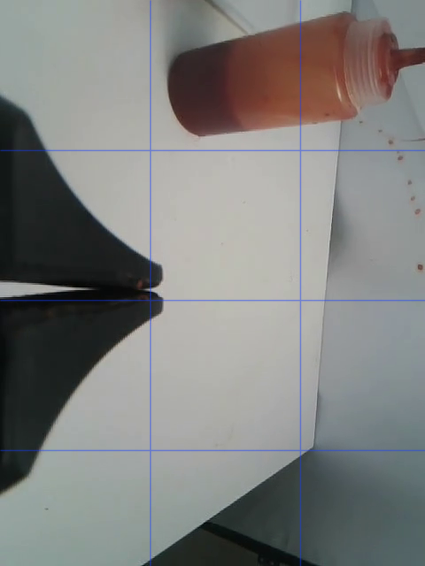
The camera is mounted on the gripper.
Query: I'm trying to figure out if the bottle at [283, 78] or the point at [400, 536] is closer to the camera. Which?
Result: the bottle at [283, 78]
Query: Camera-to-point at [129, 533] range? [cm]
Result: 38.1 cm
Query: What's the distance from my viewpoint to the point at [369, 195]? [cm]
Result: 68.4 cm
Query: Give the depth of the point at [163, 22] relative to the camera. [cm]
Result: 36.3 cm
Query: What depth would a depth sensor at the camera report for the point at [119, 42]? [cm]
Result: 32.8 cm
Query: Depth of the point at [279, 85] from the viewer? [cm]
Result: 32.3 cm
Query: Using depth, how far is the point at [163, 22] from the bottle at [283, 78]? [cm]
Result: 12.3 cm
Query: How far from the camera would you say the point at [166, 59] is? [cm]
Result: 37.0 cm
